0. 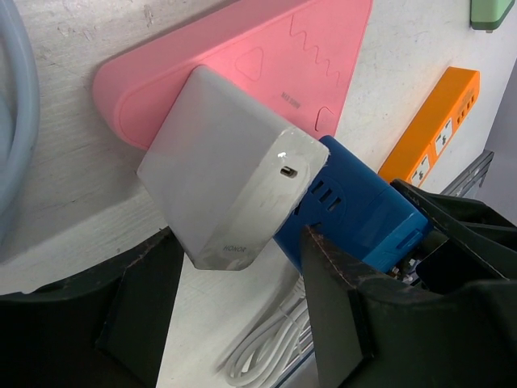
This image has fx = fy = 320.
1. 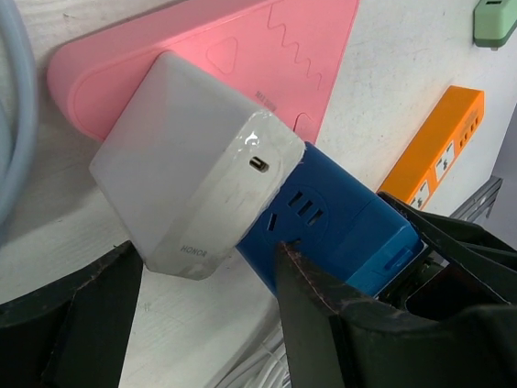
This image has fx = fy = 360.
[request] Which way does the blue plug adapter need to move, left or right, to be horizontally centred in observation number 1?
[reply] left
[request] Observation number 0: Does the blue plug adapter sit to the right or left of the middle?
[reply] right
